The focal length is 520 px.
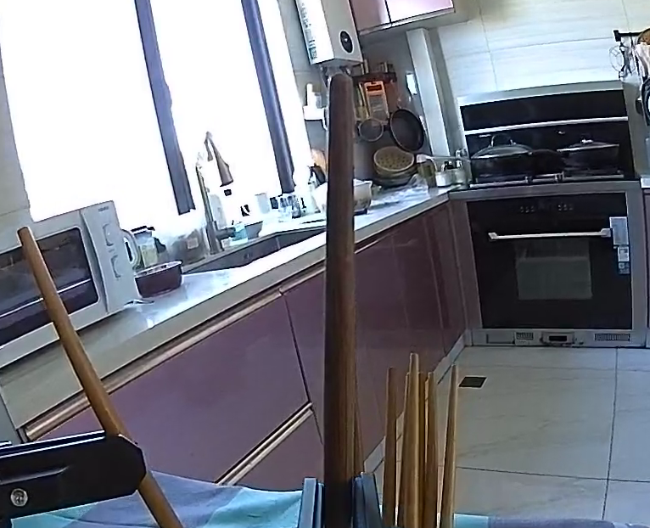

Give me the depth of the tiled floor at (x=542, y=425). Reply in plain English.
The tiled floor at (x=542, y=425) sits about 1.67 m away.
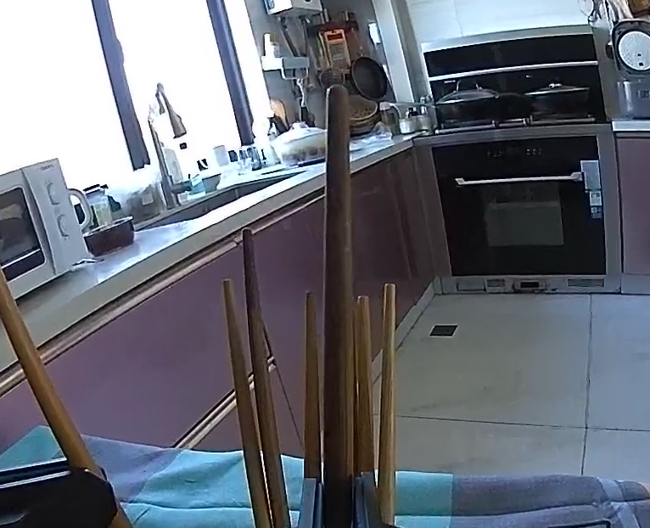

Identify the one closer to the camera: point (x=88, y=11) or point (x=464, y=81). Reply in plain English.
That's point (x=88, y=11).
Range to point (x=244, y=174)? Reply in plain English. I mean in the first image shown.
The depth is 2.28 m.
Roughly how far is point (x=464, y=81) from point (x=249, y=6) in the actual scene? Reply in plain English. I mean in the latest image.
Looks like 1.07 m.
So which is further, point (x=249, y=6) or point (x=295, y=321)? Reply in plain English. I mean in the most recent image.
It's point (x=249, y=6).
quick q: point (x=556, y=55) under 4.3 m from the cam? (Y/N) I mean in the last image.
Y
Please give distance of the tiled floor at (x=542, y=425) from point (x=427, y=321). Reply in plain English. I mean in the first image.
Just about 0.65 m.
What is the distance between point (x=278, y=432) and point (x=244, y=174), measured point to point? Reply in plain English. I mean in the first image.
Around 1.37 m, point to point.
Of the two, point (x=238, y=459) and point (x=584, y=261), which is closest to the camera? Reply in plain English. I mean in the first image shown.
That's point (x=238, y=459).
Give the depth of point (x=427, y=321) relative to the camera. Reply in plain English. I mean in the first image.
Depth: 2.11 m.
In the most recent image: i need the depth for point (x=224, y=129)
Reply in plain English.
It's about 2.31 m away.
